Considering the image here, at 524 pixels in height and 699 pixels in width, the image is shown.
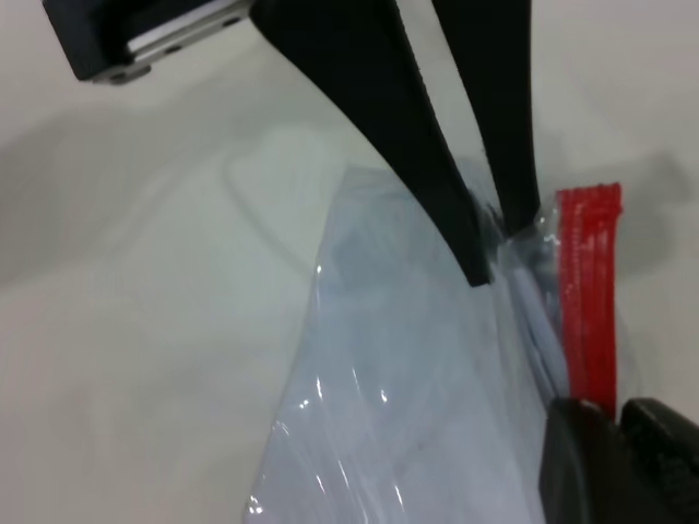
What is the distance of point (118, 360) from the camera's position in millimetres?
347

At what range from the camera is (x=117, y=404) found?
0.337 meters

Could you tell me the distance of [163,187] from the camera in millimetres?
380

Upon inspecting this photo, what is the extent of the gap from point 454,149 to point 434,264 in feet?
0.200

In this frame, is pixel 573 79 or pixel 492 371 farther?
pixel 573 79

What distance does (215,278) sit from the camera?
34.5 cm

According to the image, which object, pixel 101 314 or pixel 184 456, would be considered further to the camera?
pixel 101 314

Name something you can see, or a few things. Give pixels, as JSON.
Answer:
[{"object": "red strip", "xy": [590, 284]}]

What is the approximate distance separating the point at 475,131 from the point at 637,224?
86 millimetres

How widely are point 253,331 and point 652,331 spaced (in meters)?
0.177

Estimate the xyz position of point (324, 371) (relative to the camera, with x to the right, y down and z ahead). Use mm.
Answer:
(-9, 48, 304)

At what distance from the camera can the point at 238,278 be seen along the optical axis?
340 mm

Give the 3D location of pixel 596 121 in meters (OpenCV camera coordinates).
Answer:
(0.116, -0.067, 0.306)

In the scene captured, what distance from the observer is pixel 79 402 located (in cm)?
34.5

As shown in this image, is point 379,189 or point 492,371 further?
point 379,189

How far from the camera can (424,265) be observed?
305mm

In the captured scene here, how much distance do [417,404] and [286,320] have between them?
77mm

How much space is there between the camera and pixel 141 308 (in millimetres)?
354
